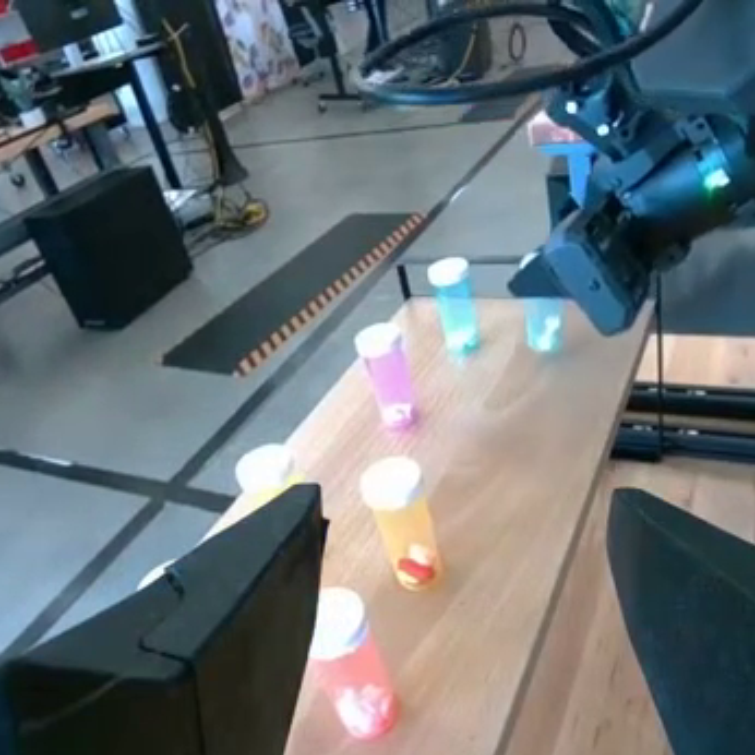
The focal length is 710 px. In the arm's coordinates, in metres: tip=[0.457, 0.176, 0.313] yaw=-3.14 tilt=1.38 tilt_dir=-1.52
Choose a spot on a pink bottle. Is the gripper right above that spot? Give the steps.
Pink bottle: at (378, 339)
Going straight down, the gripper lands: below the image
Offset right in the image ≈ -0.058 m
Offset up in the image ≈ 0.286 m
Image right, in the arm's axes = (cos(yaw), sin(yaw)) = (cos(-3.14), sin(-3.14)) = (-1.000, -0.002)
Image up, in the arm's axes = (-sin(yaw), cos(yaw)) = (0.002, -1.000)
Move = offset right * image right + offset up * image up = -0.058 * (-1.000, -0.002) + 0.286 * (0.002, -1.000) = (0.059, -0.286) m
New position = tip + move = (0.457, 0.176) + (0.059, -0.286) = (0.516, -0.110) m
Length of the move = sqrt(0.059^2 + (-0.286)^2) = 0.292 m
Lined up (within 0.02 m)? 0.292 >= 0.02, so no
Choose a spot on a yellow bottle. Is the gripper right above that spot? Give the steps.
Yellow bottle: at (393, 478)
Going straight down, the gripper lands: below the image
Offset right in the image ≈ -0.046 m
Offset up in the image ≈ 0.158 m
Image right, in the arm's axes = (cos(yaw), sin(yaw)) = (cos(-3.14), sin(-3.14)) = (-1.000, -0.002)
Image up, in the arm's axes = (-sin(yaw), cos(yaw)) = (0.002, -1.000)
Move = offset right * image right + offset up * image up = -0.046 * (-1.000, -0.002) + 0.158 * (0.002, -1.000) = (0.046, -0.158) m
New position = tip + move = (0.457, 0.176) + (0.046, -0.158) = (0.503, 0.018) m
Length of the move = sqrt(0.046^2 + (-0.158)^2) = 0.165 m
Lined up (within 0.02 m)? 0.165 >= 0.02, so no
